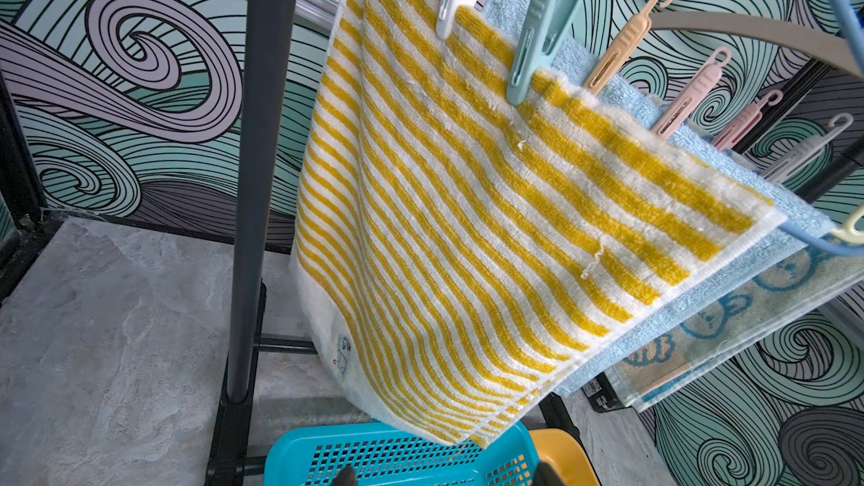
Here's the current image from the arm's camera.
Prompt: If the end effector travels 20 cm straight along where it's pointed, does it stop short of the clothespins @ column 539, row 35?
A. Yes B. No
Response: B

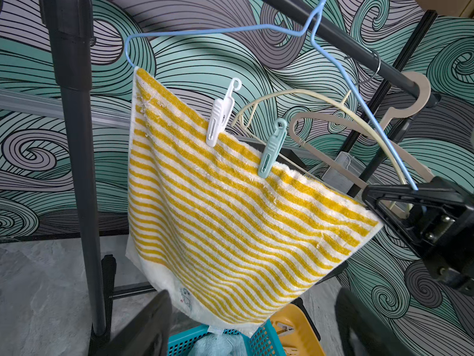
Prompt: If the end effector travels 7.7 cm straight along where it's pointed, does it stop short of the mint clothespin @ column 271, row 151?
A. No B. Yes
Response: B

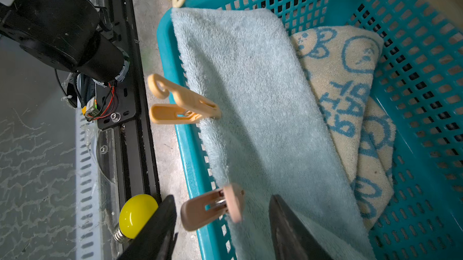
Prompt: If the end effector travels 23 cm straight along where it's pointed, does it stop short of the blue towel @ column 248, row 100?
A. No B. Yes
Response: A

